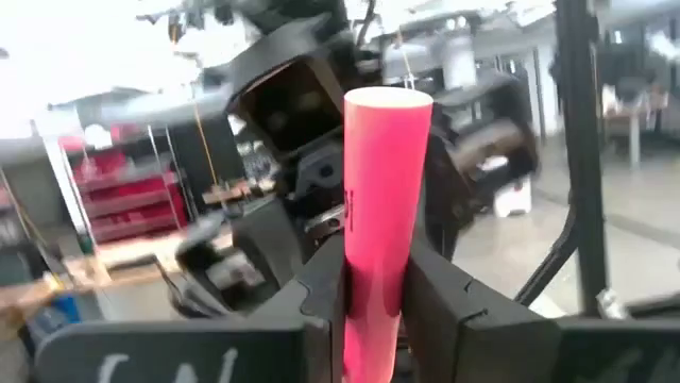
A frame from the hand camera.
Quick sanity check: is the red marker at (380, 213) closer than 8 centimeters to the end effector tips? yes
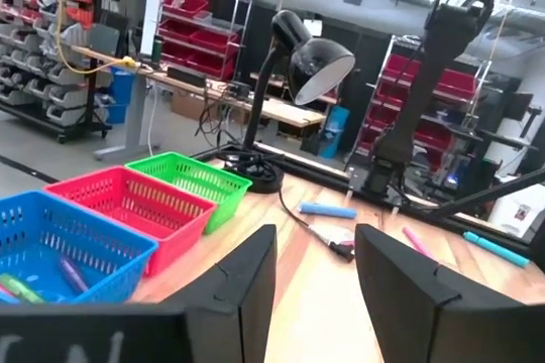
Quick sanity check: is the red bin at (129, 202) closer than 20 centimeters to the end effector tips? no
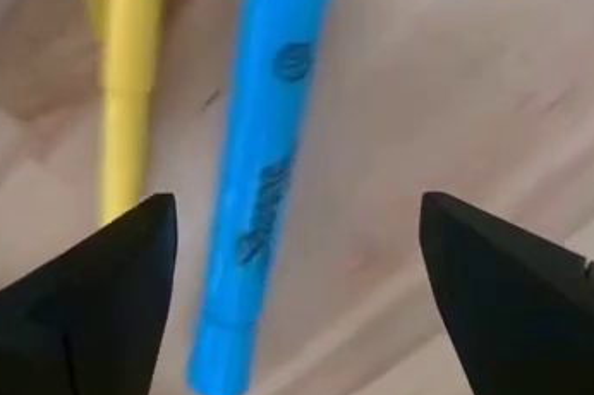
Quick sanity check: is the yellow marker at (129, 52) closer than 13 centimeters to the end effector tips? yes
